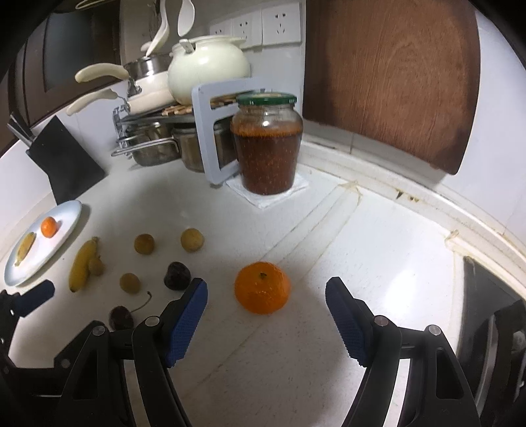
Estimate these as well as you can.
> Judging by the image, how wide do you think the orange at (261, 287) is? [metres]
0.048 m.
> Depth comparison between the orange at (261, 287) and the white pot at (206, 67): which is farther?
The white pot.
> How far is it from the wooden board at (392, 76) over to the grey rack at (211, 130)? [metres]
0.270 m.
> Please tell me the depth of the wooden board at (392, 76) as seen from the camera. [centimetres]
17.7 cm.
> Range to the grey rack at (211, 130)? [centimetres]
25.9 cm.
